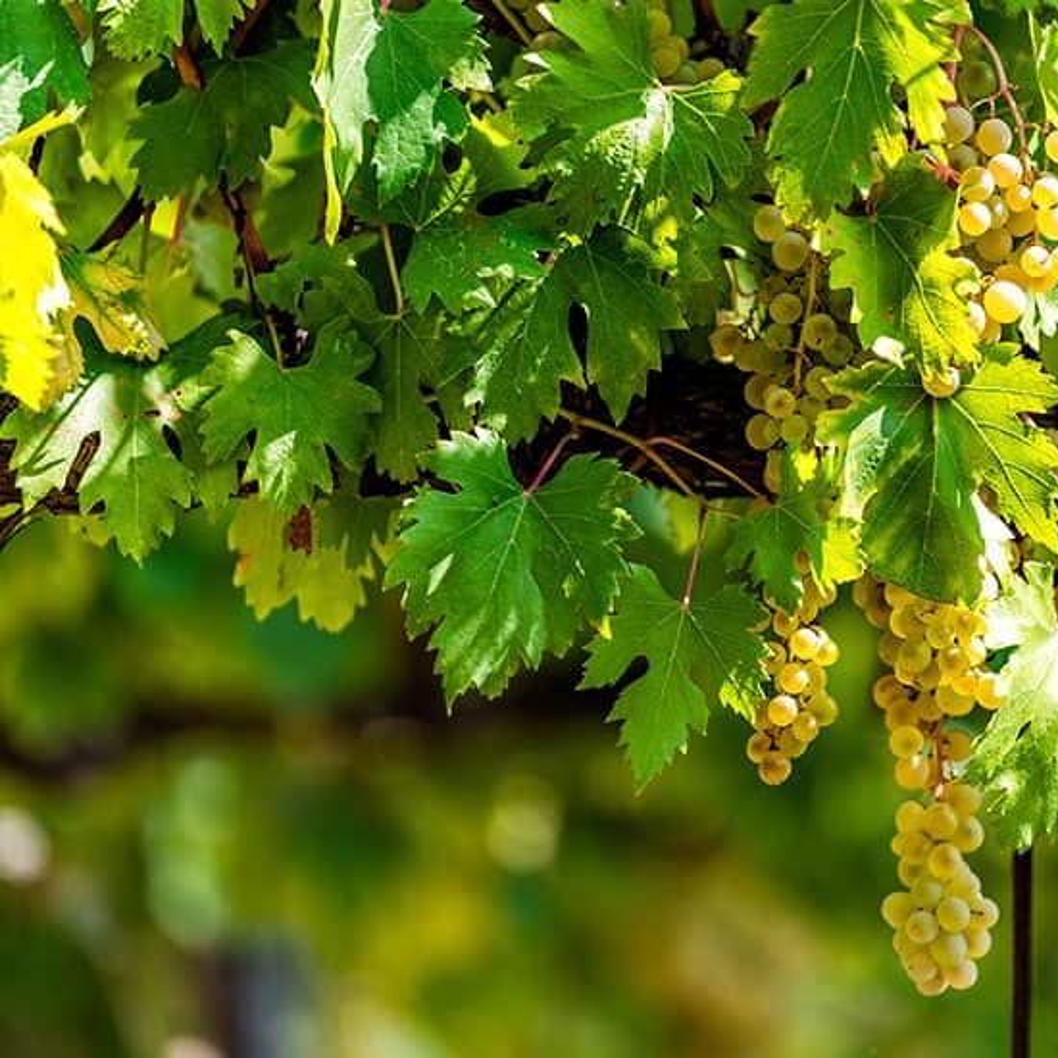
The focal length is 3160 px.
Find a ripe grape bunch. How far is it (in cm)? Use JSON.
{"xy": [785, 424], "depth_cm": 134.2}
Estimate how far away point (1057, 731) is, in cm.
132.1
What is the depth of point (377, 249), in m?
1.39
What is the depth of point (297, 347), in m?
1.38
